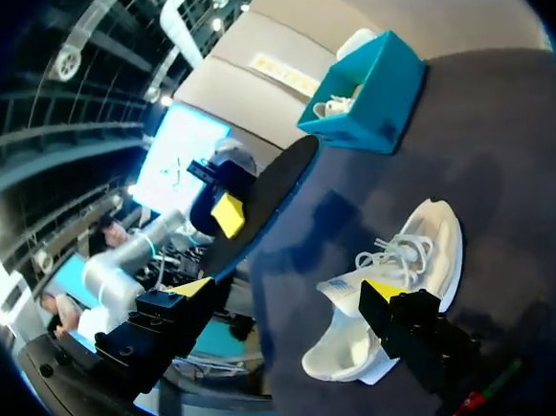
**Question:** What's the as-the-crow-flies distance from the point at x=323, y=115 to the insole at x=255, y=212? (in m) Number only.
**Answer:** 0.54

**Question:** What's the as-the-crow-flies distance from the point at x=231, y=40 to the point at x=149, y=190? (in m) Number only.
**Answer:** 1.79

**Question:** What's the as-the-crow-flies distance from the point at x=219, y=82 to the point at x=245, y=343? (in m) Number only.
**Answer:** 3.10

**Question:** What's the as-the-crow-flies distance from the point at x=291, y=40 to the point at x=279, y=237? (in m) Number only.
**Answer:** 2.27

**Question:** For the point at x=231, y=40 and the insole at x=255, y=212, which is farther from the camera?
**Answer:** point at x=231, y=40

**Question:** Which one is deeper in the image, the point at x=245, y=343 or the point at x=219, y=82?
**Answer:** point at x=245, y=343

